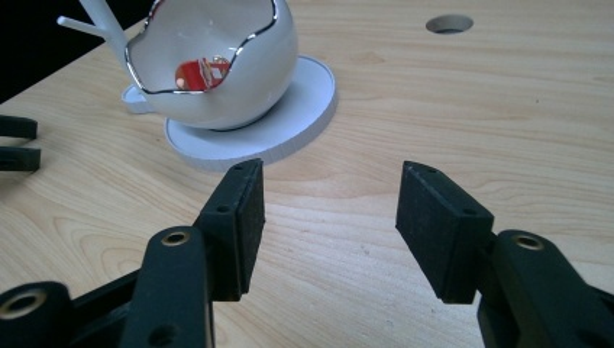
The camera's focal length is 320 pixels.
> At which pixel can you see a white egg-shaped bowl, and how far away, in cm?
239,80, 22 centimetres
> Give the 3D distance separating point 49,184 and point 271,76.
24 centimetres
